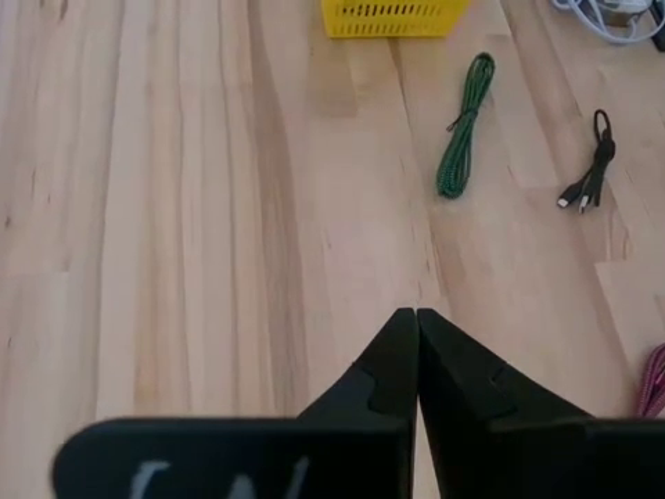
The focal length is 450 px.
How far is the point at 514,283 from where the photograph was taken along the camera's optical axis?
0.36 meters

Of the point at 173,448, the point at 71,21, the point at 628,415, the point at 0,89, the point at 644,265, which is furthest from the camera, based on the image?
the point at 71,21

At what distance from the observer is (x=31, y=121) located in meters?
0.39

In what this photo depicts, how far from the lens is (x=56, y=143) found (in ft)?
1.27

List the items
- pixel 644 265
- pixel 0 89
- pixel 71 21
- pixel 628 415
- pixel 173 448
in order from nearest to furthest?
pixel 173 448
pixel 628 415
pixel 644 265
pixel 0 89
pixel 71 21

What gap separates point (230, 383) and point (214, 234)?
0.12 m

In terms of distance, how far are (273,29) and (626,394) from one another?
45.4 cm

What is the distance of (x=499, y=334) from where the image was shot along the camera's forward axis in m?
0.34

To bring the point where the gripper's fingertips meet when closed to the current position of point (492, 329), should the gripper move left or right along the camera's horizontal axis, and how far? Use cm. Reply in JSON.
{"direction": "right", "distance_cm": 10.5}

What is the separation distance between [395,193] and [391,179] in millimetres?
14

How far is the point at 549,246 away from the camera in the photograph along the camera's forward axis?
14.71 inches

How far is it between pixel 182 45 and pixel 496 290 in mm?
363

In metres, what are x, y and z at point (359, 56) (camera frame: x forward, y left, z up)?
(0.444, -0.028, 0.191)

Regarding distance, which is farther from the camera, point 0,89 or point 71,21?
point 71,21

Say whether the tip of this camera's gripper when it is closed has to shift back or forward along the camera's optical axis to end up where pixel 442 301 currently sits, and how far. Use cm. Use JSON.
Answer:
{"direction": "forward", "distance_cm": 24.1}

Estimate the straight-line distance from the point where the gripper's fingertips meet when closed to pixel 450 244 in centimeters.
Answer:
27.4

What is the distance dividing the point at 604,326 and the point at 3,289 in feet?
1.50

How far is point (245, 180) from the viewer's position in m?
0.38

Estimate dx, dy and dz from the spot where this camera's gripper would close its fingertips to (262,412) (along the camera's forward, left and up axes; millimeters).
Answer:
(204, 68, -91)

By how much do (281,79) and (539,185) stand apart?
259mm

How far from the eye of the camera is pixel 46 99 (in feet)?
1.32

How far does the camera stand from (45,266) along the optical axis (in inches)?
13.56

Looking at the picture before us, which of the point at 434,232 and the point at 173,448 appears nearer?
the point at 173,448

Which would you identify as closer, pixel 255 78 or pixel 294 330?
pixel 294 330

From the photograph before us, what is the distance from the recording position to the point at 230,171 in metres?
0.39

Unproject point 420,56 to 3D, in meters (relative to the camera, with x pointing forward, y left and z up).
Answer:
(0.449, -0.090, 0.196)

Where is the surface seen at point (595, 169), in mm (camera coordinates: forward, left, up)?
(395, -245, 75)
